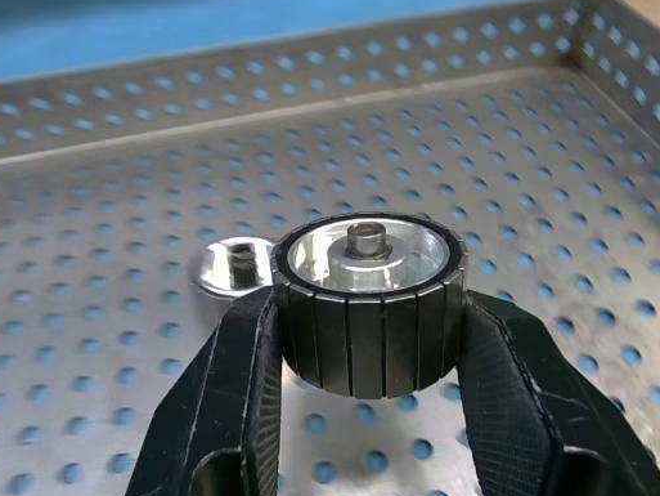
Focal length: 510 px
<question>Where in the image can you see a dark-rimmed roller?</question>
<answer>(368, 299)</answer>
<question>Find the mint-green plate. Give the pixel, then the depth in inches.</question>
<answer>Mint-green plate not found.</answer>
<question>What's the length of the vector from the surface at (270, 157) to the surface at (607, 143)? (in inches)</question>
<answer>6.1in.</answer>
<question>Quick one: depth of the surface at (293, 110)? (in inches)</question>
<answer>10.4in.</answer>
